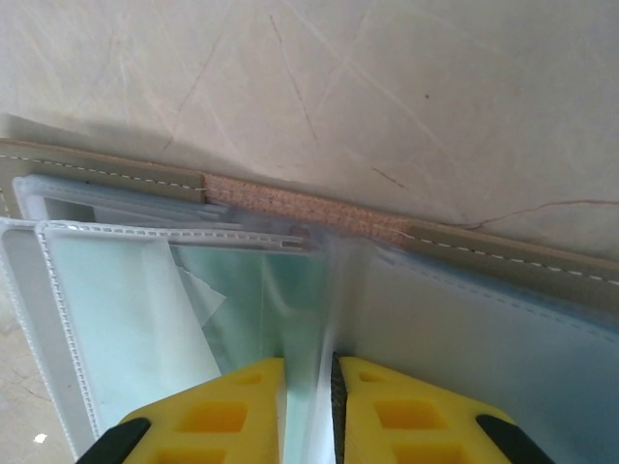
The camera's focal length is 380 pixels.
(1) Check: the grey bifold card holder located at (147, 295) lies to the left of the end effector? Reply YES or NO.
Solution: YES
